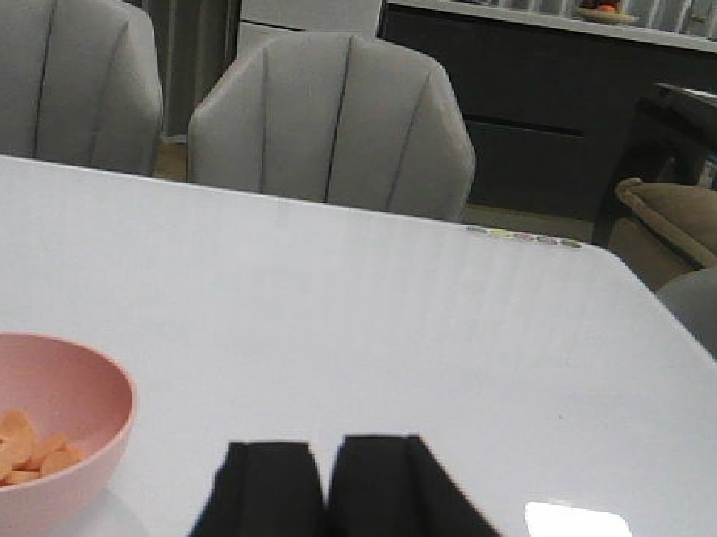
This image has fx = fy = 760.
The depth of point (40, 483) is 11 inches.
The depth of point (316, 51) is 52 inches.
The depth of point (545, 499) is 17 inches.
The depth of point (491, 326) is 26 inches.
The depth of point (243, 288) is 25 inches.
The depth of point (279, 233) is 31 inches.
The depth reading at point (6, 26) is 51 inches.
